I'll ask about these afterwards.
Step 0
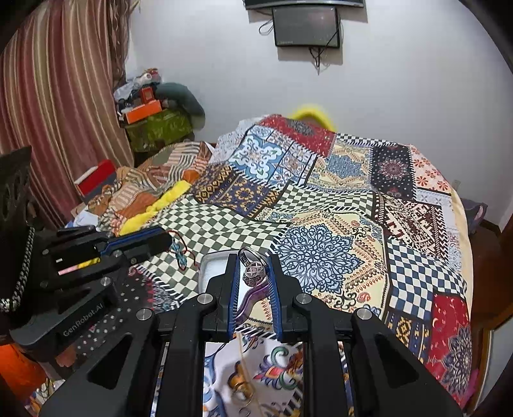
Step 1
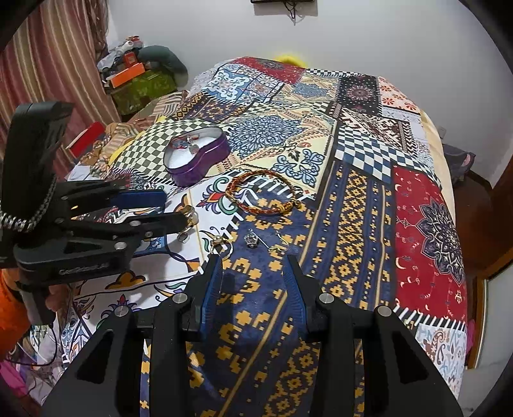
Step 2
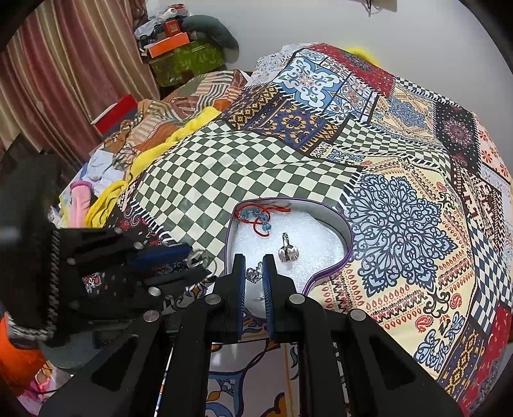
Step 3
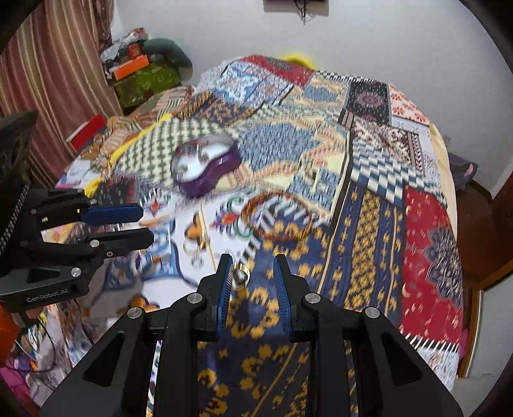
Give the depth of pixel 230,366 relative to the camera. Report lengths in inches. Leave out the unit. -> 3.7
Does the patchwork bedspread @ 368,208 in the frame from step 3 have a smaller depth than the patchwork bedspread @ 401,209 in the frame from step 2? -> no
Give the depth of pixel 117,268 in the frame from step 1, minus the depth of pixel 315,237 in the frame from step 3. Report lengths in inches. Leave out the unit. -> -3.3
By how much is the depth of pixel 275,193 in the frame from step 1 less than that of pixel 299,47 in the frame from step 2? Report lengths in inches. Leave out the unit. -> 7.4
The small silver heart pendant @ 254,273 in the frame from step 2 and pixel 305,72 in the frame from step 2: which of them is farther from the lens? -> pixel 305,72 in the frame from step 2
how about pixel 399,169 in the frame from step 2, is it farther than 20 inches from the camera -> no
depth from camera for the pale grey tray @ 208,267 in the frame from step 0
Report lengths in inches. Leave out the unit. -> 10.3
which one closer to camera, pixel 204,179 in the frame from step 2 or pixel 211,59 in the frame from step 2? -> pixel 204,179 in the frame from step 2
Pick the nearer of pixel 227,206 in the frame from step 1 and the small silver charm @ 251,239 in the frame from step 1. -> small silver charm @ 251,239 in the frame from step 1
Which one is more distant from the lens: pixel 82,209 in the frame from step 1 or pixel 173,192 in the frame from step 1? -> pixel 173,192 in the frame from step 1
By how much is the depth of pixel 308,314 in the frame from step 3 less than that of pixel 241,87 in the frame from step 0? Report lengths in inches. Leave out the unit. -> 46.1
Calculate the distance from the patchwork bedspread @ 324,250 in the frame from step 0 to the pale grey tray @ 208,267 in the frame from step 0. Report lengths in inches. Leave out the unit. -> 6.4
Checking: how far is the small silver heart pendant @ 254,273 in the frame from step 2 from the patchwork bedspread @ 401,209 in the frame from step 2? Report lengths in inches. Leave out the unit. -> 6.1
